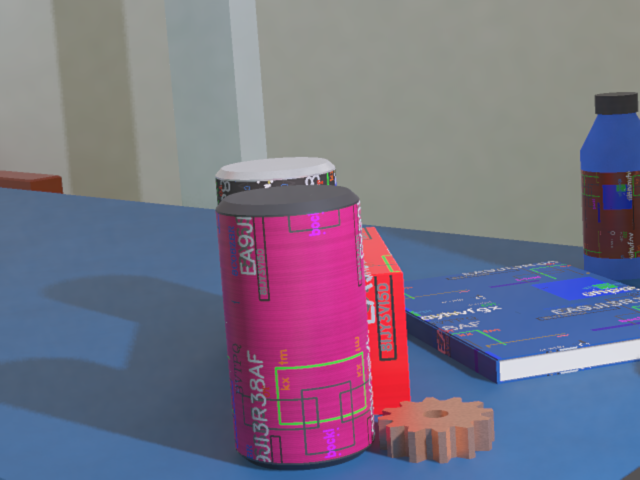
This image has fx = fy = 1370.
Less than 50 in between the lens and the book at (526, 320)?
yes

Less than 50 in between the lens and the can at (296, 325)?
yes

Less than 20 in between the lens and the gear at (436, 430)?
no

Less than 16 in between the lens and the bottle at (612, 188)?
no

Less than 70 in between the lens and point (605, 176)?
yes

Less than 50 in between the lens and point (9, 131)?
no

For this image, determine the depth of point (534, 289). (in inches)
34.9

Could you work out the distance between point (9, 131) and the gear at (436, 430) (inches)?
97.9

